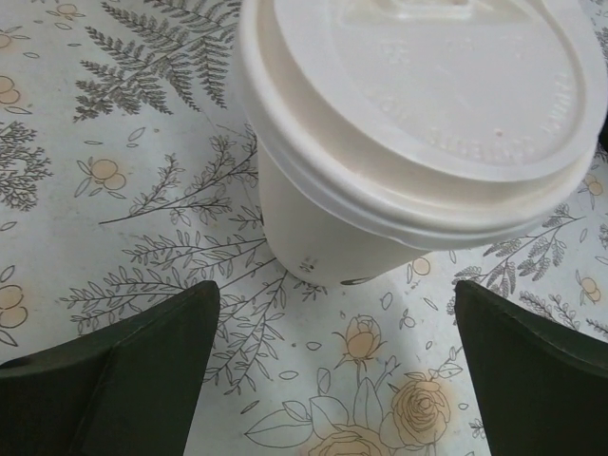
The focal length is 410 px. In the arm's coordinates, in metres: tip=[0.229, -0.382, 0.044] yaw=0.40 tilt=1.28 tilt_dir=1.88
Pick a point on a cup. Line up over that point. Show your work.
Cup: at (427, 149)
Spot straight below the gripper: (337, 283)
Error right in the image: about -0.007 m, after correcting for the viewing angle (in raw pixels, the point is right of the landing spot)
Error up in the image: about 0.002 m
Image right, in the arm's axes = (cos(yaw), sin(yaw)) = (cos(0.40), sin(0.40)) = (0.921, 0.389)
Image up, in the arm's axes = (-sin(yaw), cos(yaw)) = (-0.389, 0.921)
Move = error right * image right + error up * image up = -0.007 * (0.921, 0.389) + 0.002 * (-0.389, 0.921) = (-0.007, -0.001) m
New position = tip + move = (0.229, -0.382) + (-0.007, -0.001) = (0.222, -0.383) m
Length of the move = sqrt((-0.007)^2 + (-0.001)^2) = 0.007 m
Already lined up (within 0.02 m)? 0.007 < 0.02, so yes
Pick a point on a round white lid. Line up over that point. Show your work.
Round white lid: at (452, 78)
Spot straight below the gripper: (337, 283)
Error right in the image: about 0.001 m
Error up in the image: about 0.020 m
Image right, in the arm's axes = (cos(yaw), sin(yaw)) = (cos(0.40), sin(0.40)) = (0.921, 0.389)
Image up, in the arm's axes = (-sin(yaw), cos(yaw)) = (-0.389, 0.921)
Move = error right * image right + error up * image up = 0.001 * (0.921, 0.389) + 0.020 * (-0.389, 0.921) = (-0.007, 0.019) m
New position = tip + move = (0.229, -0.382) + (-0.007, 0.019) = (0.222, -0.363) m
Length of the move = sqrt((-0.007)^2 + 0.019^2) = 0.02025 m
Already lined up (within 0.02 m)? 0.02025 >= 0.02, so no
